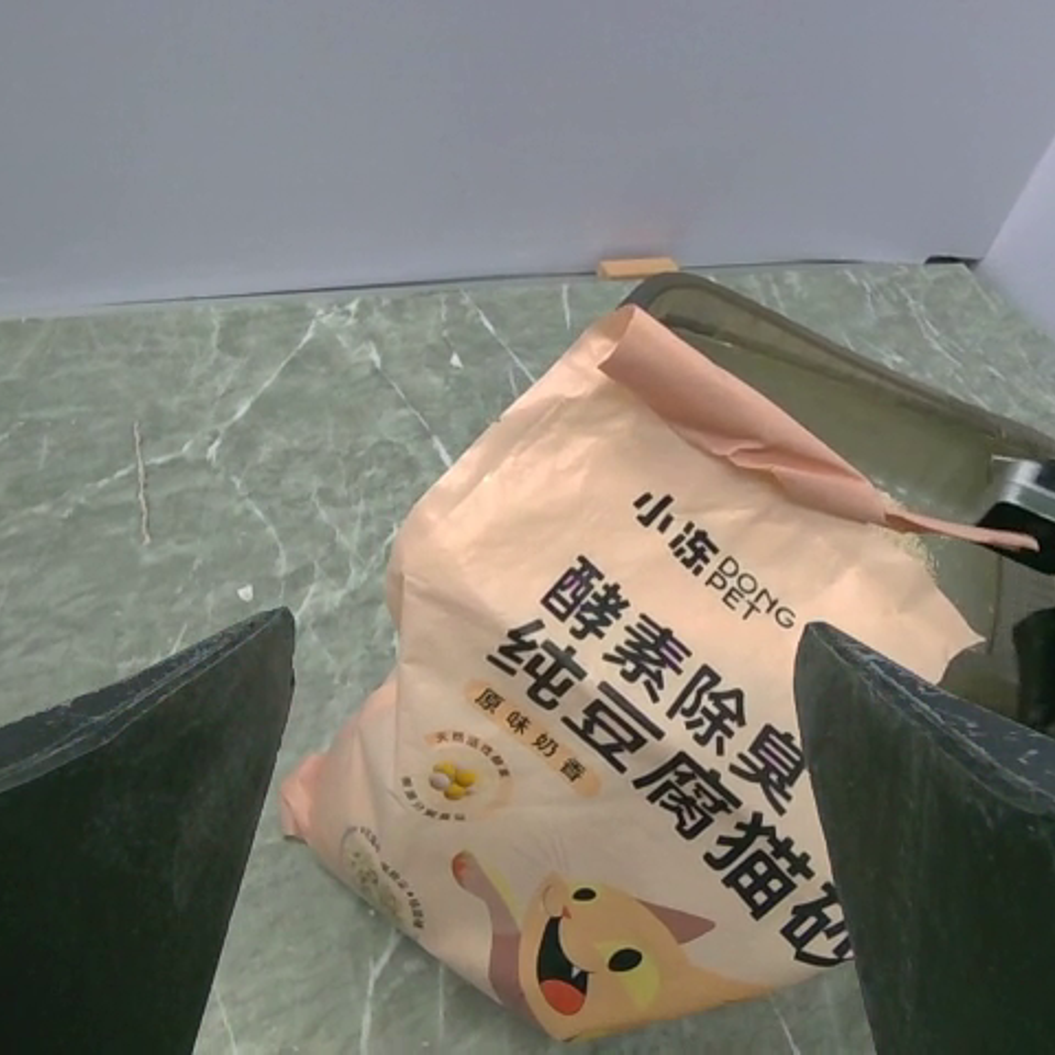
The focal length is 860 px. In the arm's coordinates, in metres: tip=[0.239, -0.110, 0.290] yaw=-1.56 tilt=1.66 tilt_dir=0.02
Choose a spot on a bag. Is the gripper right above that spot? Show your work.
Bag: at (647, 662)
Going straight down, the gripper lands at: (426, 1049)
Offset right in the image ≈ 0.046 m
Offset up in the image ≈ 0.065 m
Image right, in the arm's axes = (cos(yaw), sin(yaw)) = (cos(-1.56), sin(-1.56)) = (0.011, -1.000)
Image up, in the arm's axes = (-sin(yaw), cos(yaw)) = (1.000, 0.011)
Move = offset right * image right + offset up * image up = 0.046 * (0.011, -1.000) + 0.065 * (1.000, 0.011) = (0.066, -0.045) m
Goal = tip + move = (0.239, -0.110) + (0.066, -0.045) = (0.305, -0.155) m
Length of the move = sqrt(0.066^2 + (-0.045)^2) = 0.080 m
Lined up (within 0.02 m)? 0.080 >= 0.02, so no
